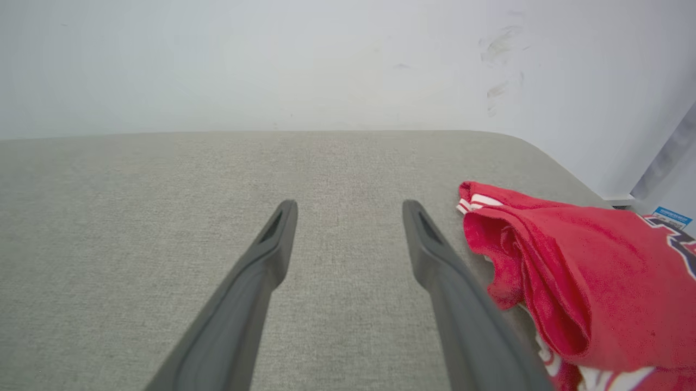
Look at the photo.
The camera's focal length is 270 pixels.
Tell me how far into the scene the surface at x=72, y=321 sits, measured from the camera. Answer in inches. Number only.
6.6
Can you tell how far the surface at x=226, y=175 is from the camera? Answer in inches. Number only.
12.1
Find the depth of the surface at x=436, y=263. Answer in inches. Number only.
3.1
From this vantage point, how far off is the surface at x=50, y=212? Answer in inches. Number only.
9.8
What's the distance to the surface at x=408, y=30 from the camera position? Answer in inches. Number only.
20.0
